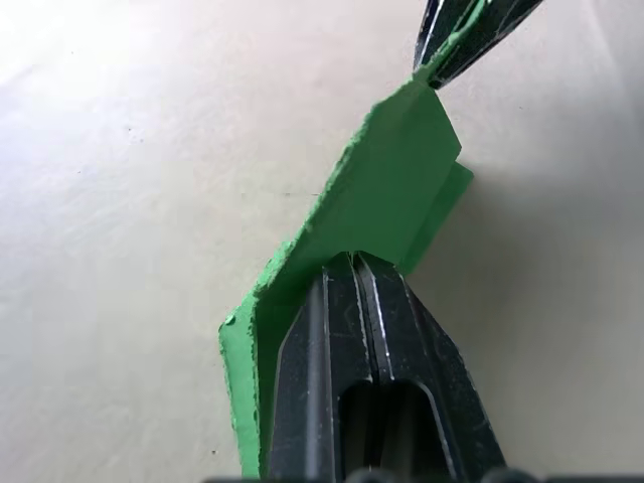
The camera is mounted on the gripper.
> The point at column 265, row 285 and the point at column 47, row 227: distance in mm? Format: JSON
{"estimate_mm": 91}
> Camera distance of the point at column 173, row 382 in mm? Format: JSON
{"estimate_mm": 107}
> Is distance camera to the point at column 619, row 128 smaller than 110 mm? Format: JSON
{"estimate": false}
